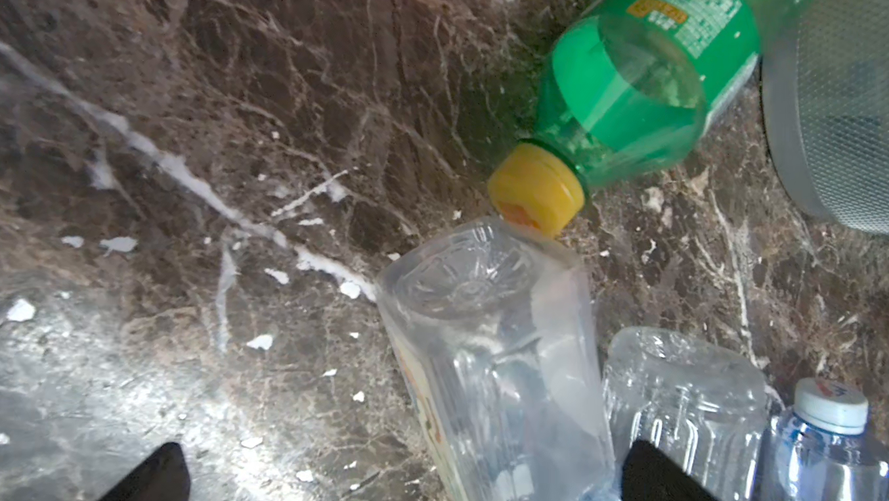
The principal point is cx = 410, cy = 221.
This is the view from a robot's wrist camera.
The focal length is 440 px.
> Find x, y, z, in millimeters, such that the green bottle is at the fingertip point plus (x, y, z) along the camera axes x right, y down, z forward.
(82, -96, 48)
